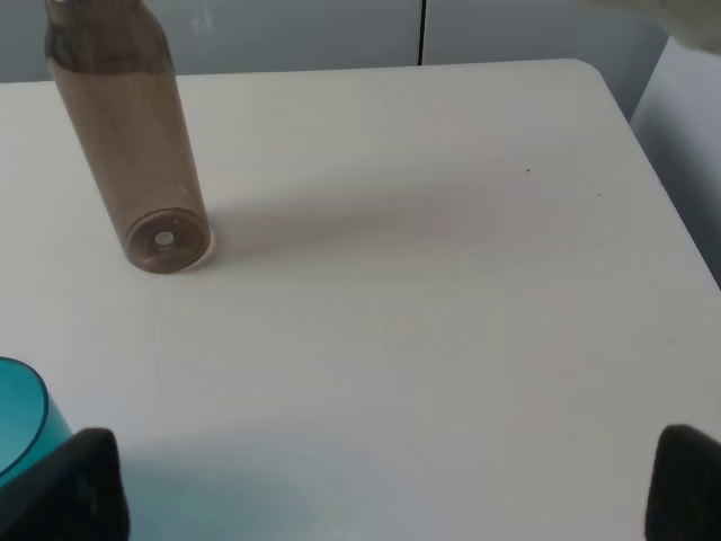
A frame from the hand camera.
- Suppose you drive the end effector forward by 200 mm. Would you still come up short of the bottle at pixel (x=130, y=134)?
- Yes
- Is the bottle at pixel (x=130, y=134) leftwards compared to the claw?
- Yes
